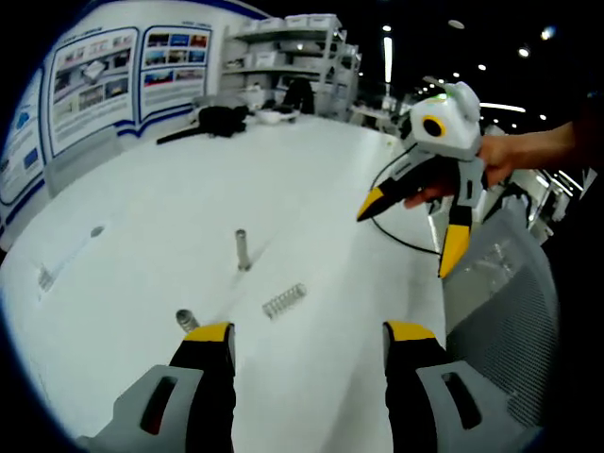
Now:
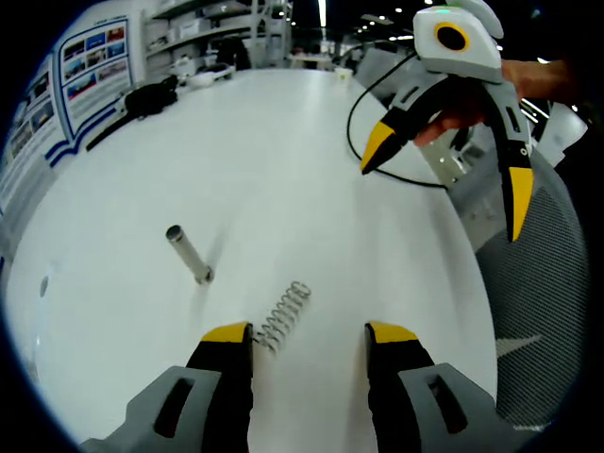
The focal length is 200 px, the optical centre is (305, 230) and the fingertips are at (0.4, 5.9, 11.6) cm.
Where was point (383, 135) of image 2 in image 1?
[375, 197]
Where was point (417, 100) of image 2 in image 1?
[407, 173]
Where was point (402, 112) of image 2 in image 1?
[393, 181]
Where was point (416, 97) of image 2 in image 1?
[407, 171]
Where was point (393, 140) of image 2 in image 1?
[382, 201]
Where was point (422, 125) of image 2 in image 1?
[410, 192]
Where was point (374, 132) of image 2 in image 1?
[370, 194]
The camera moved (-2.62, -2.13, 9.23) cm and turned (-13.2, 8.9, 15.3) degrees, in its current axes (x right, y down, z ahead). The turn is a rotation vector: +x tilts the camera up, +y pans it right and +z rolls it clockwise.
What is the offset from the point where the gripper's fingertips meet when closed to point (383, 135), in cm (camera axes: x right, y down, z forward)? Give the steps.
Match in image 1: (375, 197)
Lens distortion: too large to triangulate
Depth by eye ≈ 14.2 cm
Right of the camera ≈ 6.4 cm
Down from the camera ≈ -7.8 cm
From the fingertips = (right, down, depth) - fingertips = (6.4, -7.8, 14.2) - (0.4, 5.9, 11.6) = (6.0, -13.7, 2.6) cm
Between the fingers? no
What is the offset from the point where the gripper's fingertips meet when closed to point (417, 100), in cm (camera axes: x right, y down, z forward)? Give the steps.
Match in image 1: (407, 173)
Lens distortion: too large to triangulate
Depth by eye ≈ 12.3 cm
Right of the camera ≈ 9.5 cm
Down from the camera ≈ -11.0 cm
From the fingertips = (right, down, depth) - fingertips = (9.5, -11.0, 12.3) - (0.4, 5.9, 11.6) = (9.1, -16.9, 0.7) cm
Between the fingers? no
